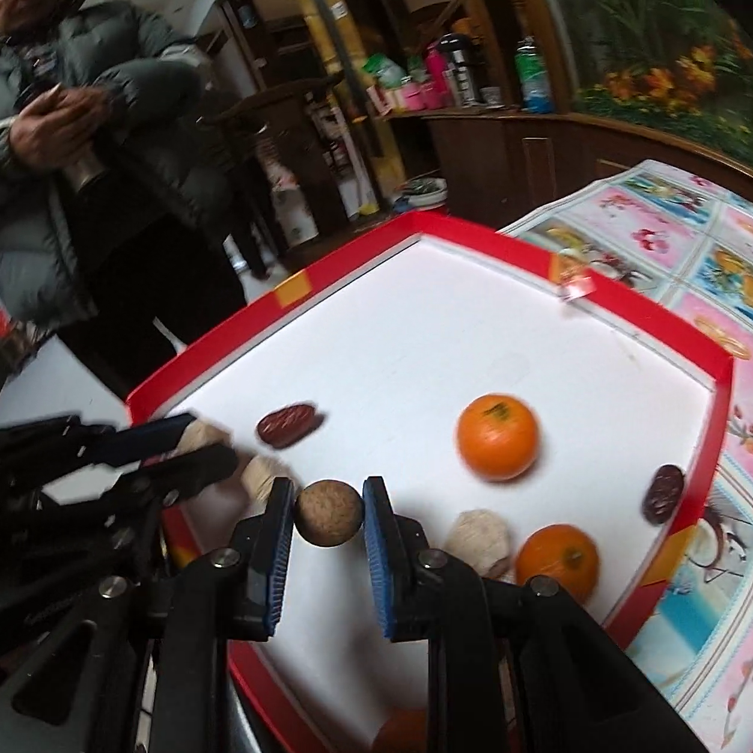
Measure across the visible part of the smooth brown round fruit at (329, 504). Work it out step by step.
Real span ≈ 2.2 cm
Opposite edges: (329, 479), (329, 547)
Span in the image = 547 - 479 = 68 px
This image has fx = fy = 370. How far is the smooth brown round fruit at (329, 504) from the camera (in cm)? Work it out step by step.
Distance from the camera = focal length · real span / span in the image = 370 · 2.2 / 68 = 12.0 cm
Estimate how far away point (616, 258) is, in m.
0.216
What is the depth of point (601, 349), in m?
0.164
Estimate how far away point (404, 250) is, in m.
0.277
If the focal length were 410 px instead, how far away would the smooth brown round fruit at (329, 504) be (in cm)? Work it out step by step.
Distance from the camera = focal length · real span / span in the image = 410 · 2.2 / 68 = 13.3 cm
